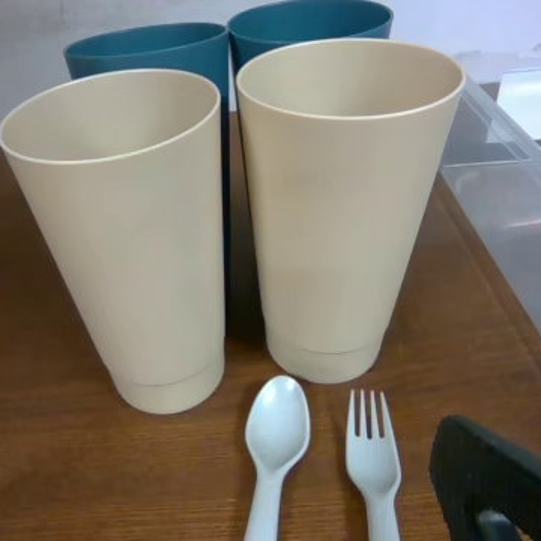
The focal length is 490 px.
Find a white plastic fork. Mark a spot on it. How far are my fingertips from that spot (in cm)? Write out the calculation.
Where the fingertips would meet: pixel (200, 444), depth ~ 9.5 cm
White plastic fork: pixel (371, 451), depth ~ 24.5 cm
Forward = object depth - fingertip depth = 24.5 - 9.5 = 15.0 cm
Right of the fingertips ~ 8.5 cm
Down from the fingertips ~ 5.7 cm
Distance = sqrt(forward**2 + right**2 + down**2) = sqrt(15.0**2 + 8.5**2 + 5.7**2) = 18.2 cm
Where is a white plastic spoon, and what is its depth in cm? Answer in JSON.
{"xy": [278, 423], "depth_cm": 25.9}
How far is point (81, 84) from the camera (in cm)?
22.7
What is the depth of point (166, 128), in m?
0.238
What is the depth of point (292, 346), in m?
0.271
